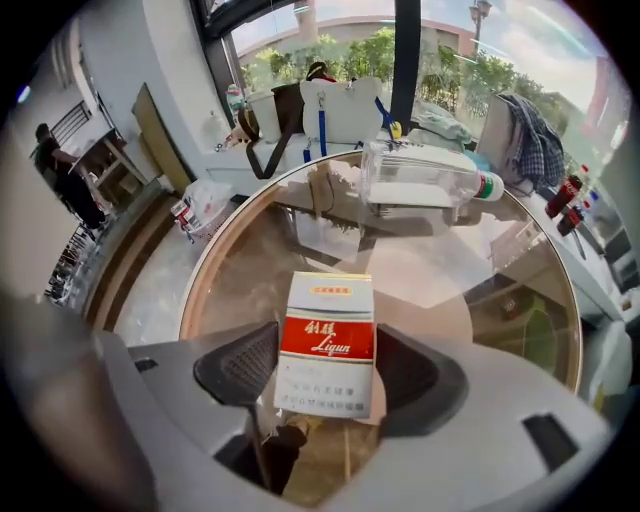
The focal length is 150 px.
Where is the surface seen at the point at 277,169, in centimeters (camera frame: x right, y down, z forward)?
(-17.6, -31.0, 50.7)

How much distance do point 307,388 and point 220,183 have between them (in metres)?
0.703

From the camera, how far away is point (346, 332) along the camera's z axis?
78 mm

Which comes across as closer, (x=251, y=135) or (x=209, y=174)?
(x=251, y=135)

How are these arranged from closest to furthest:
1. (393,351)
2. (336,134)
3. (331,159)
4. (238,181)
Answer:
(393,351), (331,159), (336,134), (238,181)

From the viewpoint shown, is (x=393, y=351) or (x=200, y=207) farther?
(x=200, y=207)

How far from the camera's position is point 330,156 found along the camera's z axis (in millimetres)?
234

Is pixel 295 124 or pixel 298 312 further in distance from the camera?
pixel 295 124

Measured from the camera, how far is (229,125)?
62.5 cm

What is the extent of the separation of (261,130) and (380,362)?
67.0 centimetres

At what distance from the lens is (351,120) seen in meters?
0.319

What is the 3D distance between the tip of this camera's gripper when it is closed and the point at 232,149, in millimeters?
743

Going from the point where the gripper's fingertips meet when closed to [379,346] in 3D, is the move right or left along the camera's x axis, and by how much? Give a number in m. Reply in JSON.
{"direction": "right", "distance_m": 0.039}

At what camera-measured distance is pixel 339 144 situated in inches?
15.07

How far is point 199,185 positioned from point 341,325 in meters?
0.759

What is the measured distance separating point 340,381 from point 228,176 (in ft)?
3.074

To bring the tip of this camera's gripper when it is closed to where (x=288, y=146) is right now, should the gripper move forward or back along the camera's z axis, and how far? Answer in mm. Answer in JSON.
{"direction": "forward", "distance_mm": 315}

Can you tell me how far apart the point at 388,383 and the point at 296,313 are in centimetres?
6.6

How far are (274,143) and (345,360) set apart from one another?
631mm

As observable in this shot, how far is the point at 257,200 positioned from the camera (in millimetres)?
189

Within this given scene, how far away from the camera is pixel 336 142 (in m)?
0.382

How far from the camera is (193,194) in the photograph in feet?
1.612

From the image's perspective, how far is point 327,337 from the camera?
7.6cm

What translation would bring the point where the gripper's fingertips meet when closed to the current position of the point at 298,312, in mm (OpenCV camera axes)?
(-8, -18, -22)

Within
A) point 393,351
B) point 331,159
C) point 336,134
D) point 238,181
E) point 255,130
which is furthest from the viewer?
point 238,181

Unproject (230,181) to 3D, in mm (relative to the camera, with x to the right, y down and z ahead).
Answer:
(-520, -393, 708)

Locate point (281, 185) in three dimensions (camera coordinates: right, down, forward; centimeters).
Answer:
(-6.4, -9.9, 20.7)
